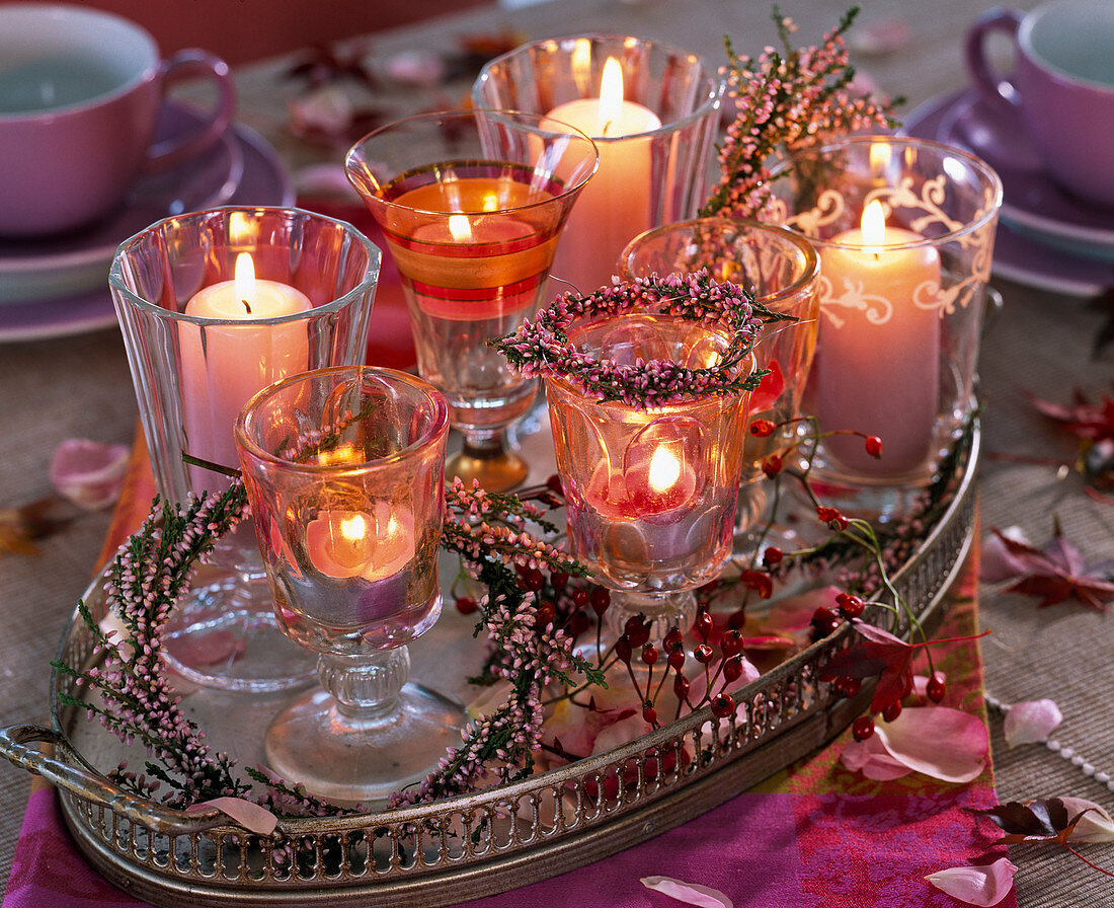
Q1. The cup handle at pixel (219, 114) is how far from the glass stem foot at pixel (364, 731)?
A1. approximately 35.9 cm

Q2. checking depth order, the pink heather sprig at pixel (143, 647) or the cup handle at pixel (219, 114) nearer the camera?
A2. the pink heather sprig

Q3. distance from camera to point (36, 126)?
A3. approximately 73.4 cm

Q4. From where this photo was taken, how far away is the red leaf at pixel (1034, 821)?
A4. approximately 54.5 cm

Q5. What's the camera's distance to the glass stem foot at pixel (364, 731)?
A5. approximately 56.0 cm

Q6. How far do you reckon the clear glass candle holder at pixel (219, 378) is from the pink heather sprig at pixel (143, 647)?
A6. approximately 8.3 cm

